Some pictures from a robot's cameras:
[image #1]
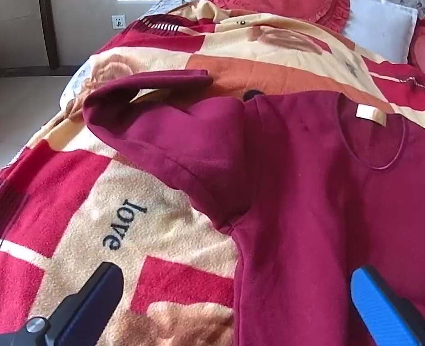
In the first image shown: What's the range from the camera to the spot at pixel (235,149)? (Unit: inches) Around 10.3 inches.
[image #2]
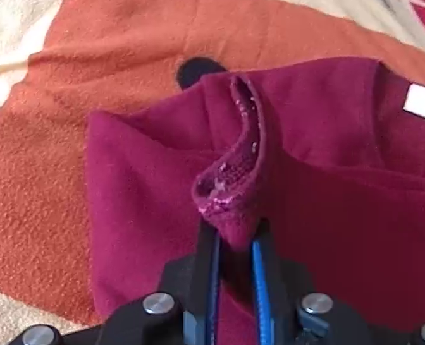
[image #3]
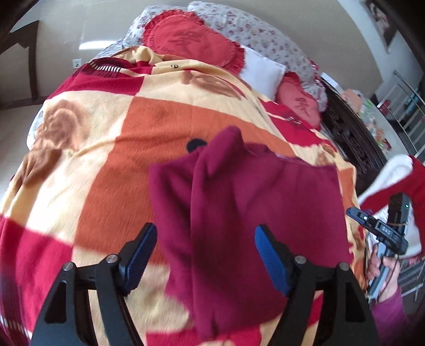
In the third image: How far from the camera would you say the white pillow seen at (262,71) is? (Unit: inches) Around 25.6 inches.
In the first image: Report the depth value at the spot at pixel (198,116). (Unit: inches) Around 11.5 inches.
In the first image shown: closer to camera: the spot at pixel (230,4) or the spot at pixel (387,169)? The spot at pixel (387,169).
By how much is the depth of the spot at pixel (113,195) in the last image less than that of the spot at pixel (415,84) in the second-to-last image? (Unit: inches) 3.5 inches.
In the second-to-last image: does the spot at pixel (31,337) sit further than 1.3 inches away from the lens Yes.
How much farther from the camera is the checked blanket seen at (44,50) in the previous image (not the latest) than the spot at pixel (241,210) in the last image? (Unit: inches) 1.5 inches.
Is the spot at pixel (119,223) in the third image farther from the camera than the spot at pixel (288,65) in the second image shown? No.
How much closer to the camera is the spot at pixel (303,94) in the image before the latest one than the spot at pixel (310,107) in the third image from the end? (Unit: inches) 4.4 inches.
